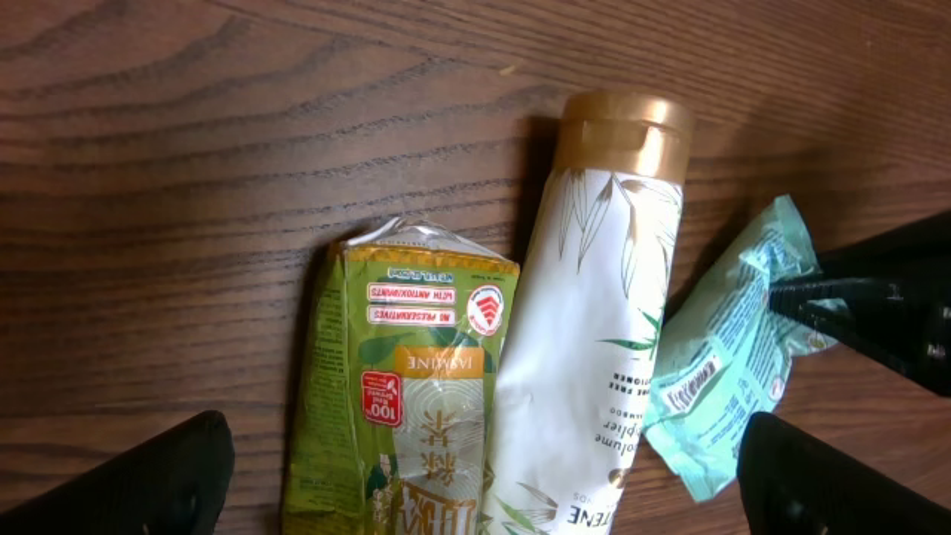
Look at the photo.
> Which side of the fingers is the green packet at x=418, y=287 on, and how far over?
0.6 inches to the left.
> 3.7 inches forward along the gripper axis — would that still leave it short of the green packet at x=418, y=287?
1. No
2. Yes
1. No
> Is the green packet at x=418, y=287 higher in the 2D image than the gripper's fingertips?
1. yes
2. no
1. yes
